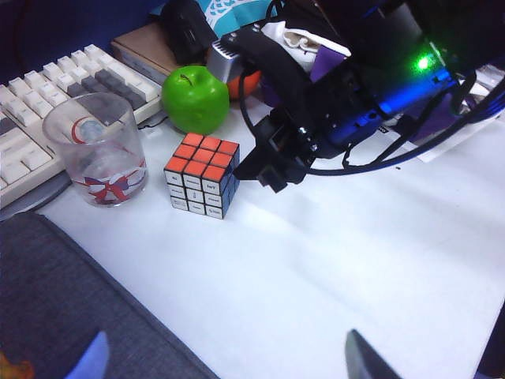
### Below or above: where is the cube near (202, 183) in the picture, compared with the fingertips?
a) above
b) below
a)

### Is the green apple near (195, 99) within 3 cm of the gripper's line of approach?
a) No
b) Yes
a)

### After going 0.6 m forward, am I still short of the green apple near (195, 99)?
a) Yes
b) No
b)

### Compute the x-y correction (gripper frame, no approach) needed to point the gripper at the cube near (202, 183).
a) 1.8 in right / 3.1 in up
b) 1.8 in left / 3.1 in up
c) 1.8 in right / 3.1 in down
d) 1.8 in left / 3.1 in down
d)

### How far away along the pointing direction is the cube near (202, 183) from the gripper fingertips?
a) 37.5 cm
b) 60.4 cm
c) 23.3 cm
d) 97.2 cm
c)

